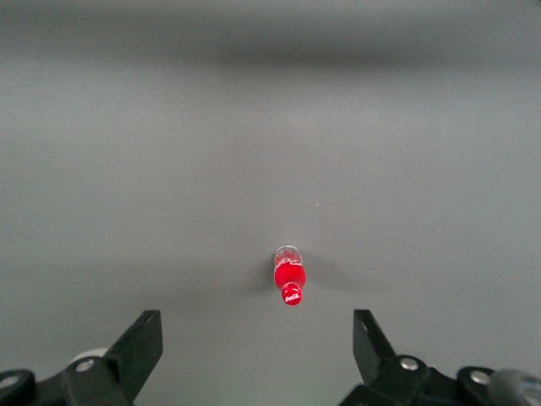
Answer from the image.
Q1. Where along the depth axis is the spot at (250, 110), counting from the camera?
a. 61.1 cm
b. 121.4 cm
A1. a.

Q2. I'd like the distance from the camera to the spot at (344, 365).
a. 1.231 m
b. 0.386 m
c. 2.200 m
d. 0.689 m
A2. d.

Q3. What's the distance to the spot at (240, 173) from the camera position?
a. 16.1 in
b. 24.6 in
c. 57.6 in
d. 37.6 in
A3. b.

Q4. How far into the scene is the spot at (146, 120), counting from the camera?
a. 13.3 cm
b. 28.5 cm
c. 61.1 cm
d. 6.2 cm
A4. c.

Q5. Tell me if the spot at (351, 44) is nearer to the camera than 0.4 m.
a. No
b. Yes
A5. a.

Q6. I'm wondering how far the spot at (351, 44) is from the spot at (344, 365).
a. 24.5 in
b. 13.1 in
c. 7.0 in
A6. a.

